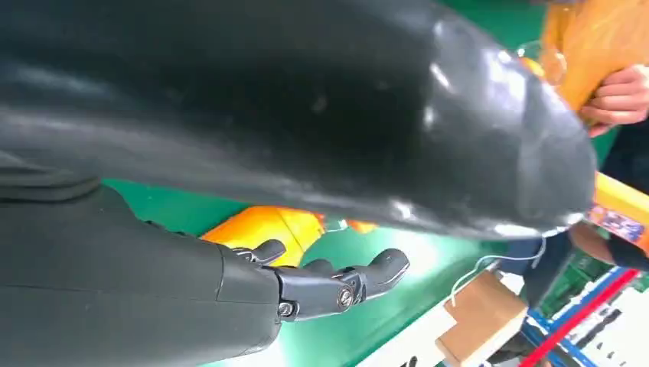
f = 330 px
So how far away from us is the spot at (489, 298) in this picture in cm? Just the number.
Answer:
79.7
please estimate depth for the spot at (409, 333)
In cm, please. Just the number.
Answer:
76.7
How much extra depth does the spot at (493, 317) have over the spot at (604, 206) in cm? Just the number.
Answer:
24.5
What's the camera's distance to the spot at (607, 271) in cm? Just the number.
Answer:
231.3
